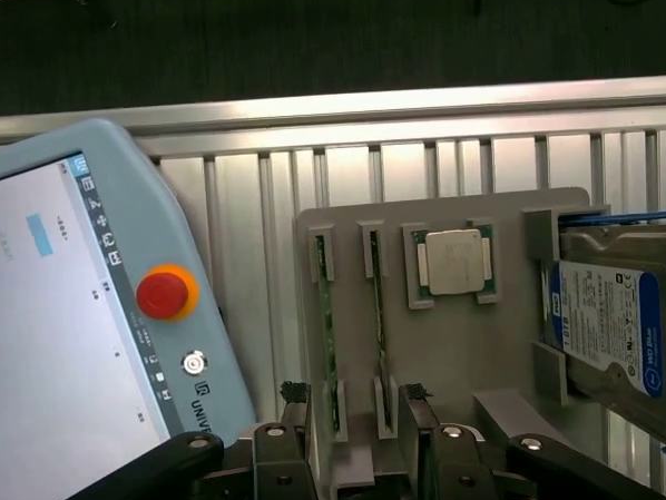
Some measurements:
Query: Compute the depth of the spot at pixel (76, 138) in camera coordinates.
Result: 28.3 cm.
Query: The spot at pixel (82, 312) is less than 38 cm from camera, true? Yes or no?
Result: Yes.
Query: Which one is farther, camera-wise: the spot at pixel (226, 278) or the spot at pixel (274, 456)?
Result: the spot at pixel (226, 278)
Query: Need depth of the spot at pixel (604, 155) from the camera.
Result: It's about 31.4 cm away.
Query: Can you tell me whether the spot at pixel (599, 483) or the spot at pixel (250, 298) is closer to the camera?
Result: The spot at pixel (599, 483) is closer to the camera.
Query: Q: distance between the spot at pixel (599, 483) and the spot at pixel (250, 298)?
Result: Looks like 26.2 cm.
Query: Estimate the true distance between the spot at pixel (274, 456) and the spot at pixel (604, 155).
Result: Best guess: 32.5 cm.
